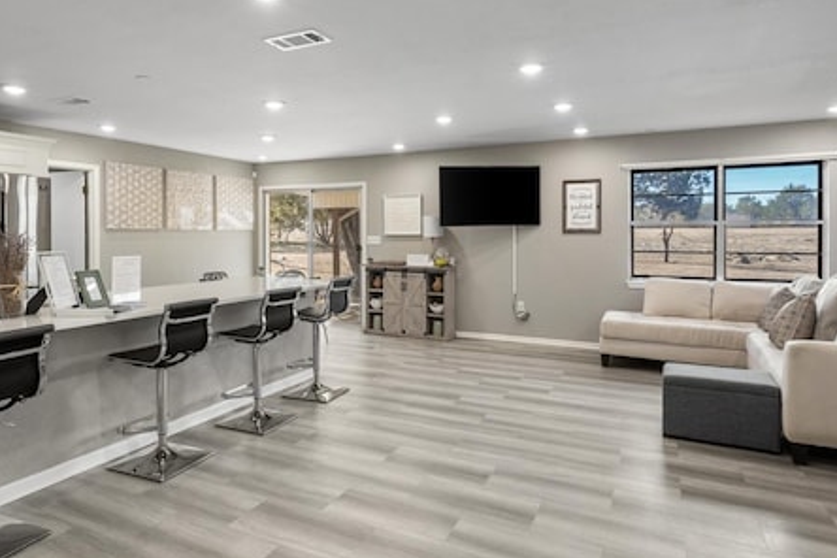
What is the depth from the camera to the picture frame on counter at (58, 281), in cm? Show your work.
Edge pixels: (50, 251), (63, 310)
Actual size across the line of sight ≈ 35.5 cm
Size in the image = √((63 − 50)² + (310 − 251)²) = 60 px
Focal length ≈ 570 px
Depth = focal length × actual size ÷ size in the image = 570 × 35.5 ÷ 60 = 337.2 cm
